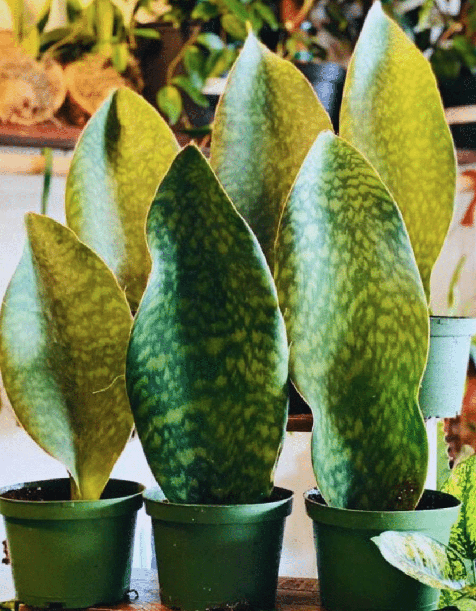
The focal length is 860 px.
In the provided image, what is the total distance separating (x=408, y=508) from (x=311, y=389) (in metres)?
0.08

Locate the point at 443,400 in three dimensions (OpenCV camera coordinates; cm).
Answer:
(13, 6, 56)

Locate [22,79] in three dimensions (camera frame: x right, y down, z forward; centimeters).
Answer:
(-38, -40, 153)

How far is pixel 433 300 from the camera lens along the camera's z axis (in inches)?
78.5

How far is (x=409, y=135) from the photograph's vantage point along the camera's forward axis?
20.8 inches

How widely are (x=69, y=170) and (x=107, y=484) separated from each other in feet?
0.70

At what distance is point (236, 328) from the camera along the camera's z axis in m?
0.45

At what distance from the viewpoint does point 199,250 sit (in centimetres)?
45

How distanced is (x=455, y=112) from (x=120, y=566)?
1.48 m

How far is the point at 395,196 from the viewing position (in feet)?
1.73

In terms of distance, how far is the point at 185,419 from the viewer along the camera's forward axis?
46 centimetres

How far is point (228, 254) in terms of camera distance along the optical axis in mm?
439

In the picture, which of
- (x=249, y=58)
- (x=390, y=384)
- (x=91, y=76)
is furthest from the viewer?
(x=91, y=76)

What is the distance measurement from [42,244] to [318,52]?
4.81ft

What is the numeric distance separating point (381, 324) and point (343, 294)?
0.08 ft

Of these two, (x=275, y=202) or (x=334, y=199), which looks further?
(x=275, y=202)

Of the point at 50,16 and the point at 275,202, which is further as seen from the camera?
the point at 50,16

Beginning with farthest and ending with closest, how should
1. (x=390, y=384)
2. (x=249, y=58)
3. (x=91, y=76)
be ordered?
(x=91, y=76), (x=249, y=58), (x=390, y=384)

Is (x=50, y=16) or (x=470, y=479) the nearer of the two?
(x=470, y=479)

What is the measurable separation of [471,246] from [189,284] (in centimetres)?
159

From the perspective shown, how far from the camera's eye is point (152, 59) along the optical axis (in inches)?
65.8

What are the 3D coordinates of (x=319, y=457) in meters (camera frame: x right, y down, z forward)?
(0.04, 0.08, 0.46)

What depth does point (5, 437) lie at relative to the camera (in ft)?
5.46
